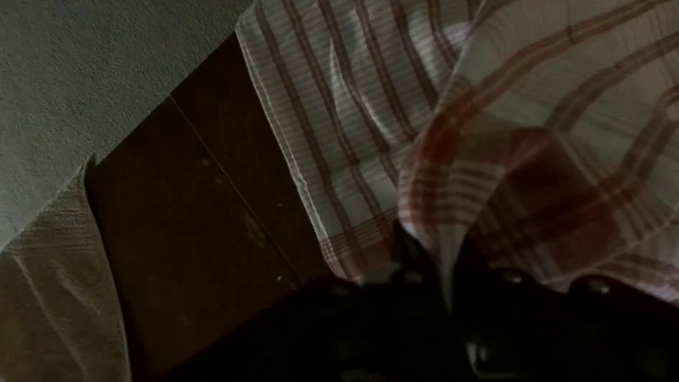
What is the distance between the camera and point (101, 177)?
0.559 meters

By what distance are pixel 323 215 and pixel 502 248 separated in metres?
0.263

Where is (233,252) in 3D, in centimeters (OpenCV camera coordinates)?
(-10.5, 6.1, 52.6)

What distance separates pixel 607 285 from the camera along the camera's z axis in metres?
0.122

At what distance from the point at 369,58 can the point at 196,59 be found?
1052 millimetres

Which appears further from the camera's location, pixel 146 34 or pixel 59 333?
pixel 146 34

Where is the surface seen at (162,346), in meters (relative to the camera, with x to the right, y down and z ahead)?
(-0.198, 0.174, 0.587)

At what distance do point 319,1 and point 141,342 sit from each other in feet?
1.376

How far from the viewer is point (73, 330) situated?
60.7 centimetres

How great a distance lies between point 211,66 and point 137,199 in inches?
6.59

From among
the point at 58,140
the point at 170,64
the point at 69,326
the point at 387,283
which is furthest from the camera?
the point at 58,140

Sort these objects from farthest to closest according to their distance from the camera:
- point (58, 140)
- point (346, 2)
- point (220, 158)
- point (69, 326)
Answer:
point (58, 140) > point (69, 326) > point (220, 158) > point (346, 2)

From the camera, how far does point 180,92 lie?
1.655 feet

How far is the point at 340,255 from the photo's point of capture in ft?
1.455

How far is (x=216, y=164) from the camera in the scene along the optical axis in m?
0.509

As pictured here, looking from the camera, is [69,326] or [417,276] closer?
[417,276]

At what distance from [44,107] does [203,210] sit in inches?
52.00

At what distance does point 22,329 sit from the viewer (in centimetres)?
62.6

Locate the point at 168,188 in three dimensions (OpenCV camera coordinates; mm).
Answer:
(-173, -2, 534)

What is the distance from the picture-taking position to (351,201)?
43.1 cm

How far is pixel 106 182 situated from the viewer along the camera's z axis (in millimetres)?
559

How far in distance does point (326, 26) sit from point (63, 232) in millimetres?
380

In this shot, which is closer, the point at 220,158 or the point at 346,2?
the point at 346,2
